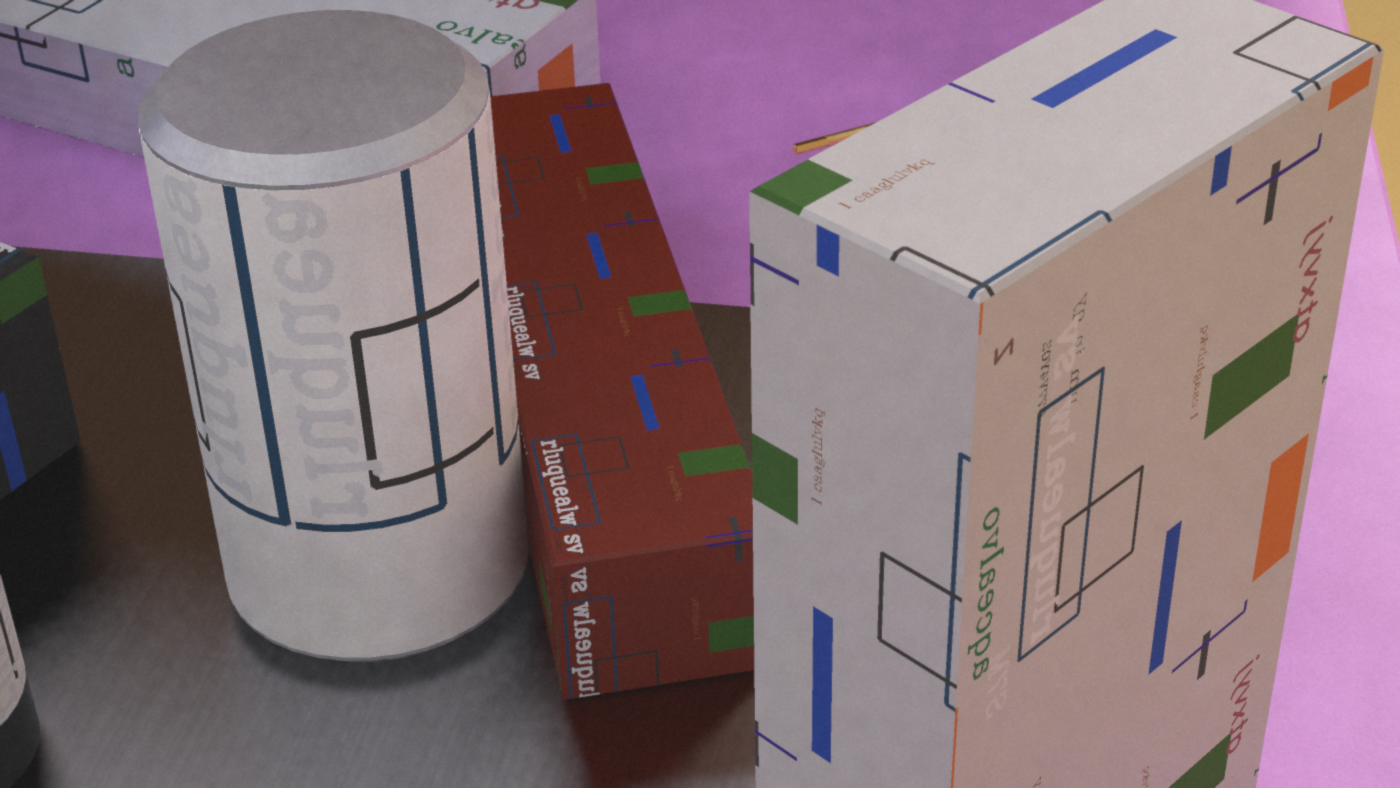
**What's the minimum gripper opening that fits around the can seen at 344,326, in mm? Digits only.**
64

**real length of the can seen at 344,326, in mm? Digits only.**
133

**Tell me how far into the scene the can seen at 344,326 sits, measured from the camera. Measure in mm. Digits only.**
415

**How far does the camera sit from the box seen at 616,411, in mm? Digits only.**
476

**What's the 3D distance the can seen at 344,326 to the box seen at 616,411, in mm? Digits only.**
80

